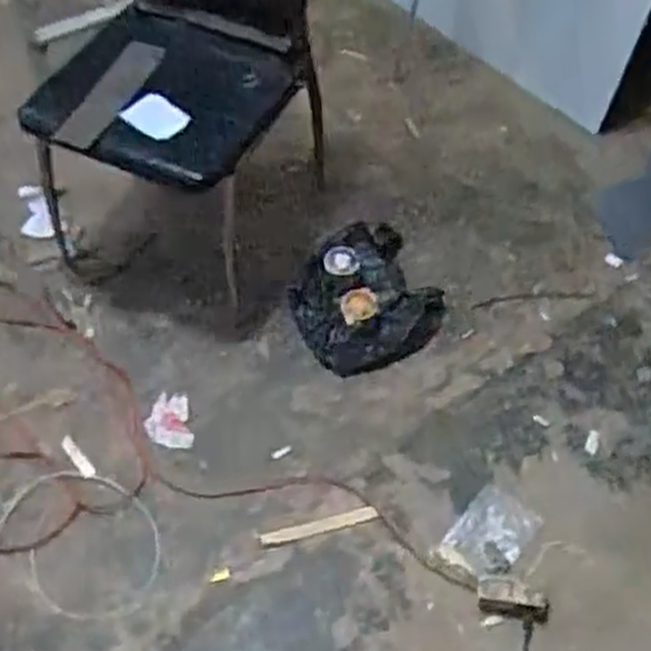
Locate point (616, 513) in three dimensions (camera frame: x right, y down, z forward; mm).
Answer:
(525, 340, 1520)

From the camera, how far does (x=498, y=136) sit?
85.60 inches

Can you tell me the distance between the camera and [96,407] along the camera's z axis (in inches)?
66.85

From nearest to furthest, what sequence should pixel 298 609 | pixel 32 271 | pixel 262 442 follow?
pixel 298 609 → pixel 262 442 → pixel 32 271

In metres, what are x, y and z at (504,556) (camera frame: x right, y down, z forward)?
(0.314, 0.402, 1.482)

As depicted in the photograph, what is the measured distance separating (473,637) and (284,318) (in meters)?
0.726

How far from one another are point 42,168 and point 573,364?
1.243m

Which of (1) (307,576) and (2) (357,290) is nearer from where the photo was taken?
(1) (307,576)

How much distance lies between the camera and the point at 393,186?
2113 mm

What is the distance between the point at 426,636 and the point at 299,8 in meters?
1.113

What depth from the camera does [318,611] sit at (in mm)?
1455

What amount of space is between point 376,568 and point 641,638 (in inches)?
17.75

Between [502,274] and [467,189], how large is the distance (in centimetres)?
39.1

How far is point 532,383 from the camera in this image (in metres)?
1.687

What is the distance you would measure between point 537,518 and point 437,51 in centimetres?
124.5

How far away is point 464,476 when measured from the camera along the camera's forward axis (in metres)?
1.587

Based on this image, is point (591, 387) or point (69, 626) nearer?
point (69, 626)

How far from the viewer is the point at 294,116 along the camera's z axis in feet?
5.997

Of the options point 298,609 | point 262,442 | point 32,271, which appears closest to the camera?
point 298,609

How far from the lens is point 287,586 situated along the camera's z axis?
58.21 inches

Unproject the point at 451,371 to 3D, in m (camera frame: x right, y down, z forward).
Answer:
(0.253, 0.092, 1.693)

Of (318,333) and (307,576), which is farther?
(318,333)

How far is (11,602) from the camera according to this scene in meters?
1.507
